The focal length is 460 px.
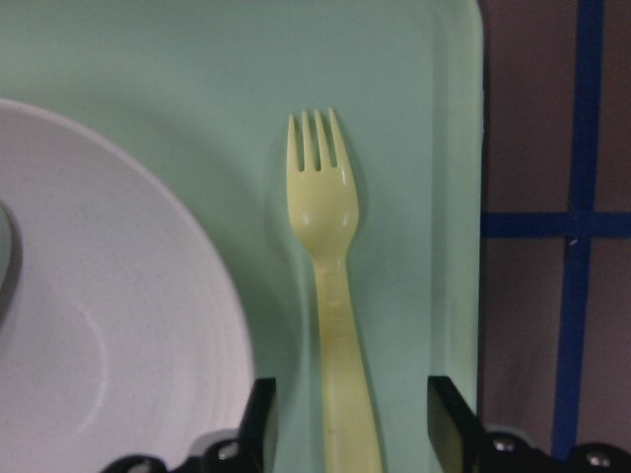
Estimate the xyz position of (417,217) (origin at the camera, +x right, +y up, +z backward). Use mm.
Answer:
(39, 8, -177)

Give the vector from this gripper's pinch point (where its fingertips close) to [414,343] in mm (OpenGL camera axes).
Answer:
(26, 16, -20)

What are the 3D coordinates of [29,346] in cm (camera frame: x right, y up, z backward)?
(-11.2, -4.2, -17.8)

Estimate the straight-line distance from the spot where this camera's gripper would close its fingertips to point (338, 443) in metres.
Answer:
0.032

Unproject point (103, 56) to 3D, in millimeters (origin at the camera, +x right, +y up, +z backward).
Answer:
(-82, 69, -174)

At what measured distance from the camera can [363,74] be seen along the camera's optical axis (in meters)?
0.173

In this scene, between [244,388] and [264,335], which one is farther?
[264,335]

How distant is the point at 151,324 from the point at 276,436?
80 millimetres

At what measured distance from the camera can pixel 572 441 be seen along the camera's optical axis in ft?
0.595

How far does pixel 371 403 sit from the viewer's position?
18.1cm

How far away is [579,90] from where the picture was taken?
17.3 centimetres

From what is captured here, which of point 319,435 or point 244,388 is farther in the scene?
point 319,435

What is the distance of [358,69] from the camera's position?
0.568ft

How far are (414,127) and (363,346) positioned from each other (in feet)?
0.286

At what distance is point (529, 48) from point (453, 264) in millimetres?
87

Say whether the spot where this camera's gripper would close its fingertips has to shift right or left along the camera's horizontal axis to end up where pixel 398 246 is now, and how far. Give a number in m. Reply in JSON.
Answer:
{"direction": "right", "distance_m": 0.020}

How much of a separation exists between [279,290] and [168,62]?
0.097 meters

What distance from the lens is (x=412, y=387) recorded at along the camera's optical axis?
181 mm

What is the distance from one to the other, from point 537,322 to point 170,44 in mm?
177

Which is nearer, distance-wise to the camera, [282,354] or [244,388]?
[244,388]

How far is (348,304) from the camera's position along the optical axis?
0.582 ft

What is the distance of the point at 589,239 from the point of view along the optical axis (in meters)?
0.177

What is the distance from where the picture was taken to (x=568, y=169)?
17.5 cm

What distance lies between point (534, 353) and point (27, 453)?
207mm

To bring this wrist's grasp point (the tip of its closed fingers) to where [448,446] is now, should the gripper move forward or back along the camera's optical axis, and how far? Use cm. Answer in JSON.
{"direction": "back", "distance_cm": 4.0}
